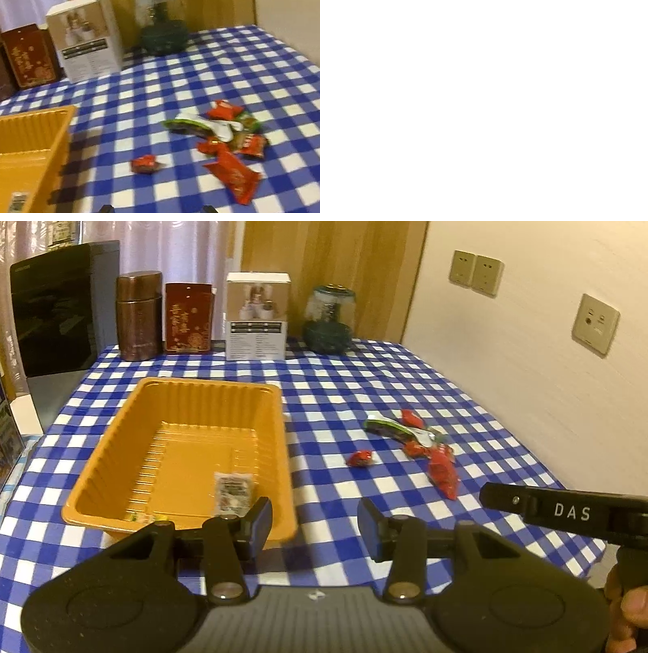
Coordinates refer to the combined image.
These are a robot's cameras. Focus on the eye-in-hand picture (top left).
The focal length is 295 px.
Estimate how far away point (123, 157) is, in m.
0.427
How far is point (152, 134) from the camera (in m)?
0.457
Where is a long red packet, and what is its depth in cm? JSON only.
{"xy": [233, 178], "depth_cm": 31.9}
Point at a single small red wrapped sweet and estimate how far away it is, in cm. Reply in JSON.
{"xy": [144, 164], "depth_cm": 37.8}
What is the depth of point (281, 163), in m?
0.351
